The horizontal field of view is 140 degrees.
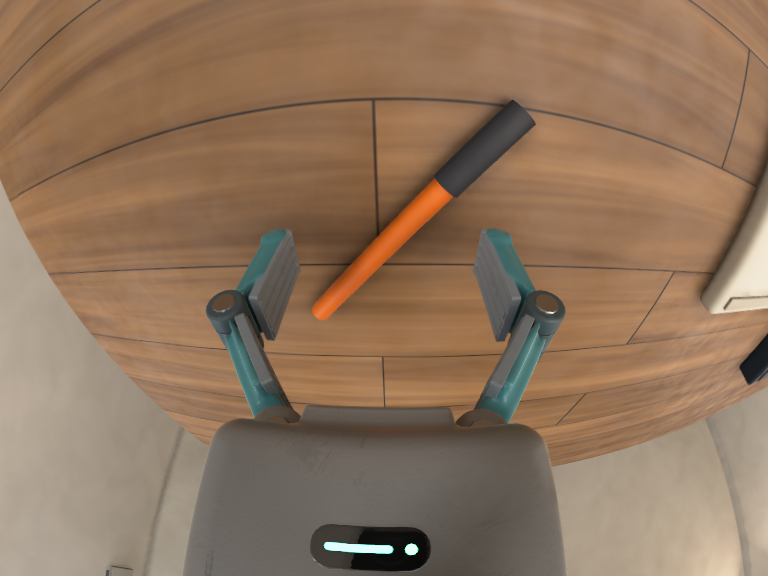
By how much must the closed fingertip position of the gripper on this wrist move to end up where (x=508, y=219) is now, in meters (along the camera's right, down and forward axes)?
(0.065, -0.022, 0.018)

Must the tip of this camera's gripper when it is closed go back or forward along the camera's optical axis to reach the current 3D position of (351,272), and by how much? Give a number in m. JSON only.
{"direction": "forward", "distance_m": 0.033}

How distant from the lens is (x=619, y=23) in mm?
76

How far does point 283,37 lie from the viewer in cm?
9.6

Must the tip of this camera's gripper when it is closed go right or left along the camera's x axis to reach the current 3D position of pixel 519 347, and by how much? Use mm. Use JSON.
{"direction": "right", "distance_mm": 38}

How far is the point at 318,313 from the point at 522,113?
15.4 cm

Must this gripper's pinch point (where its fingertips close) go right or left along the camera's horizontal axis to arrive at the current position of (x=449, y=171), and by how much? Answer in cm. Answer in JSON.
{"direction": "right", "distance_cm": 2.8}

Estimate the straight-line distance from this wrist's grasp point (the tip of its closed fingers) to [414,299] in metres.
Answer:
0.065

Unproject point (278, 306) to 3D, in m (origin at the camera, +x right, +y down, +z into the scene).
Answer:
(-0.042, 0.007, 0.119)

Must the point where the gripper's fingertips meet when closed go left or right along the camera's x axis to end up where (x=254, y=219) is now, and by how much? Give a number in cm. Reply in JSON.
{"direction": "left", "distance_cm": 7.1}

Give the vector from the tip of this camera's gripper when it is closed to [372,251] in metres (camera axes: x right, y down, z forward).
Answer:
(-0.007, -0.005, 0.023)

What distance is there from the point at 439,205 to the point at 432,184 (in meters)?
0.010

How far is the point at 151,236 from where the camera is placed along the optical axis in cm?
16.3

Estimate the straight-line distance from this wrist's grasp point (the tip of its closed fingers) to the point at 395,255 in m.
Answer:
0.037

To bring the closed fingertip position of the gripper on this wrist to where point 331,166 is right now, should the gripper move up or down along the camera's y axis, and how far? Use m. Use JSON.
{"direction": "up", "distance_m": 0.043}

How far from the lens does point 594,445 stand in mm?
454

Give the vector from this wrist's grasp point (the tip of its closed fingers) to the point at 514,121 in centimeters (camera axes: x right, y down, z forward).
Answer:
(5.2, -5.4, -2.8)

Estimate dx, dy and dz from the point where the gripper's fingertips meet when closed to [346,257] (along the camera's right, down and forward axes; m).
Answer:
(-0.022, -0.003, 0.038)

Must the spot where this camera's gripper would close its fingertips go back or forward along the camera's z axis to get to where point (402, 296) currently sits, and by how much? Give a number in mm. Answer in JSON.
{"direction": "forward", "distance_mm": 58}
